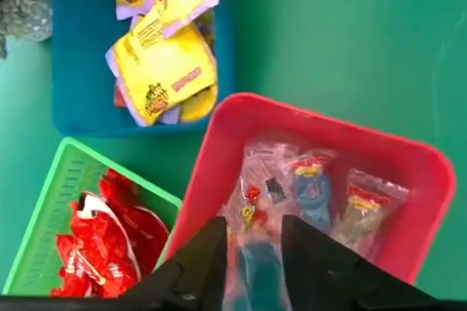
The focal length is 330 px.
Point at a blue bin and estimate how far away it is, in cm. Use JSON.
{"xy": [88, 29], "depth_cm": 26.7}
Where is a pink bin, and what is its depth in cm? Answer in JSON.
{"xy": [403, 160], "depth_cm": 18.0}
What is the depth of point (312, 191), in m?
0.22
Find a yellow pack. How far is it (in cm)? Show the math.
Position in the image: (163, 69)
Endpoints: (120, 87), (201, 34)
Apparent size = √((201 - 120)² + (87 - 34)²) = 97 px
Real size ≈ 7.8 cm
Depth = focal length × real size / apparent size = 330 × 7.8 / 97 = 26.5 cm
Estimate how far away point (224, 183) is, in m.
0.23
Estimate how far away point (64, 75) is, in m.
0.24
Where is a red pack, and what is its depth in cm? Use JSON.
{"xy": [145, 227], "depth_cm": 25.3}
